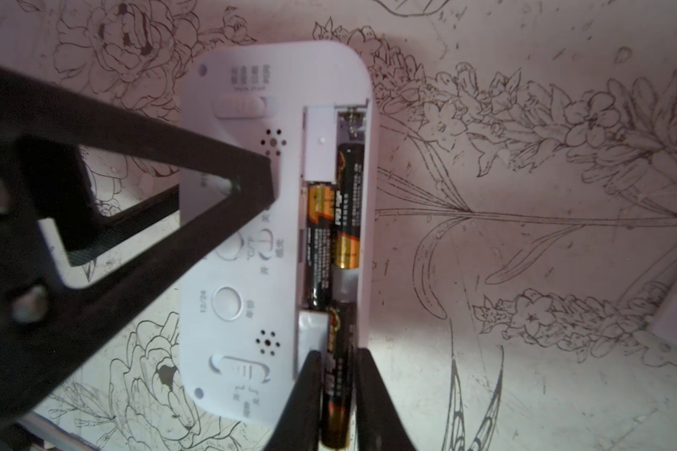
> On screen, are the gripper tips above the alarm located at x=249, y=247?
no
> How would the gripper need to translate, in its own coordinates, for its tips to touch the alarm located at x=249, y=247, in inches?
left 1.3, then up 1.4, then forward 0.8
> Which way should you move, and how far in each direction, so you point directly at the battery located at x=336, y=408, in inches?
left 0.0, then down 0.2
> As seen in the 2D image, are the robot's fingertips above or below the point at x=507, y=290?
below
